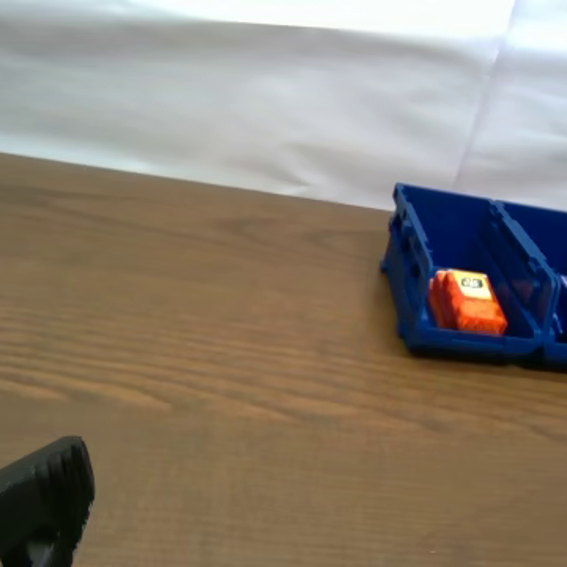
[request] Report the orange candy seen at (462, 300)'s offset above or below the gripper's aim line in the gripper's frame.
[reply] It's 112 millimeters down.
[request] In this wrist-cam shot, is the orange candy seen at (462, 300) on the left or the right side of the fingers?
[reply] From what I can see, right.
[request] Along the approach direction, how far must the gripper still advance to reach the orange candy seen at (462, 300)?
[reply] 282 millimeters more.
